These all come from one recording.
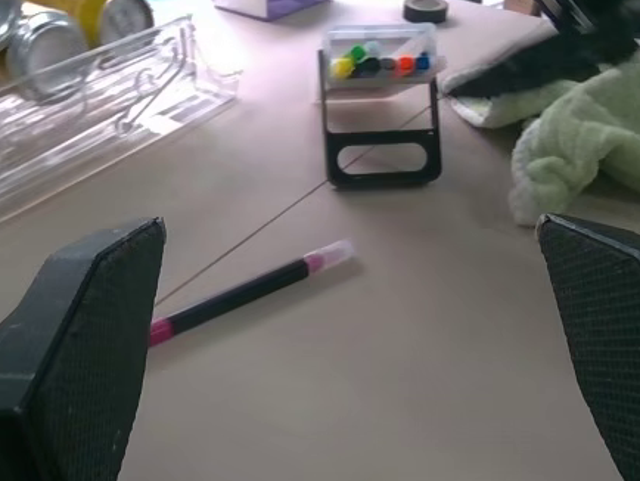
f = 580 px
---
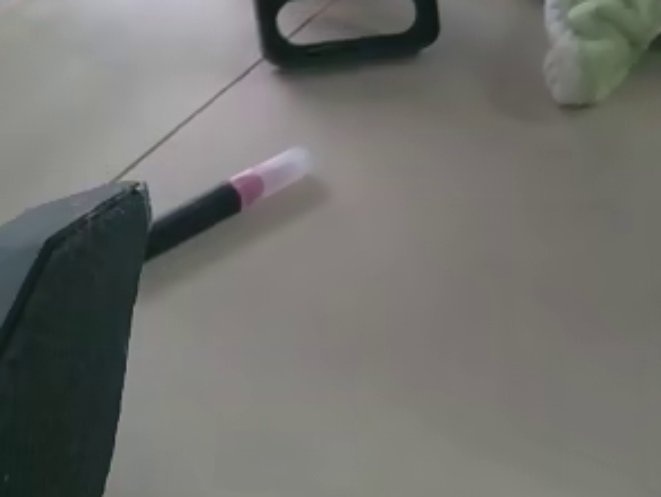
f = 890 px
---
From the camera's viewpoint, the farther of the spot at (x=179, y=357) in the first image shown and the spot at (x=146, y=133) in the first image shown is the spot at (x=146, y=133) in the first image shown.
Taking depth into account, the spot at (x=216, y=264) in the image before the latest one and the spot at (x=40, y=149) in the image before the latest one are 14.5 cm apart.
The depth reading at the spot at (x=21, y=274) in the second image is 7.2 cm.
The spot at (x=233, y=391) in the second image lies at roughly 25.2 cm from the camera.
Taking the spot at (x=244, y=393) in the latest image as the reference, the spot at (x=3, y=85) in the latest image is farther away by 11.2 cm.
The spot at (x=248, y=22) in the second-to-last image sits 60.9 cm from the camera.
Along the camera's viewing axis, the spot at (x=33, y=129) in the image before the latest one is 35.3 cm out.
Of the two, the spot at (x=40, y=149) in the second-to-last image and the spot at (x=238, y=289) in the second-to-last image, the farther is the spot at (x=40, y=149) in the second-to-last image.
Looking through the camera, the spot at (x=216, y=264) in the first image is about 32.0 cm away.
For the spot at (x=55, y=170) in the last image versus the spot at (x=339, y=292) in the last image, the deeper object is the spot at (x=55, y=170) in the last image.
